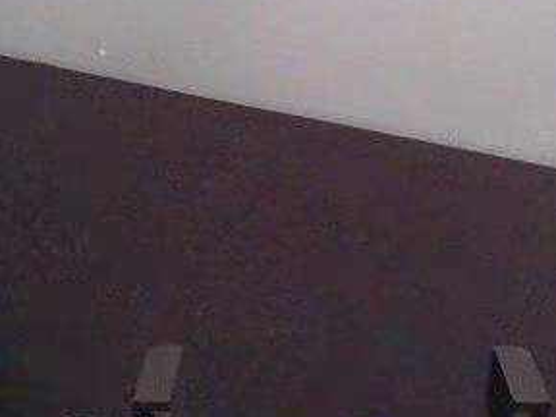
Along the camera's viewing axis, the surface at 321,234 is 33.5 cm out.
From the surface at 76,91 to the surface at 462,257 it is 22.5 cm.
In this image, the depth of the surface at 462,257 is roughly 32.9 cm.
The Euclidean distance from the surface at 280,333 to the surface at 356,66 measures 16.7 cm.
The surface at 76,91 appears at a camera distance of 41.5 cm.
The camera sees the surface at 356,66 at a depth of 39.8 cm.
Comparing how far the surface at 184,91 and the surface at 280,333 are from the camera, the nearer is the surface at 280,333.
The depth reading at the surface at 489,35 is 37.0 cm.
